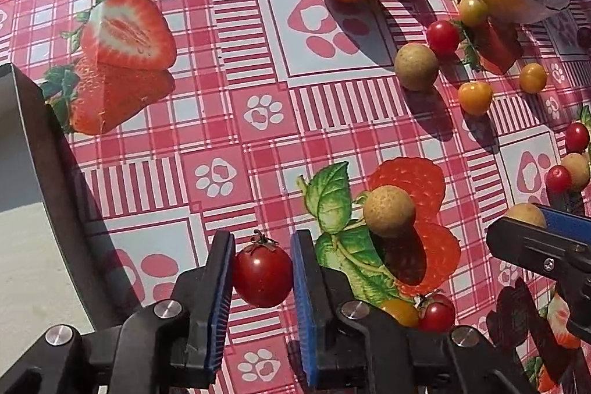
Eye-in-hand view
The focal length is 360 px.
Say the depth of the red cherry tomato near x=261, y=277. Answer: 10.5 centimeters
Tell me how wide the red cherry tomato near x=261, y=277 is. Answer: 2.1 centimeters
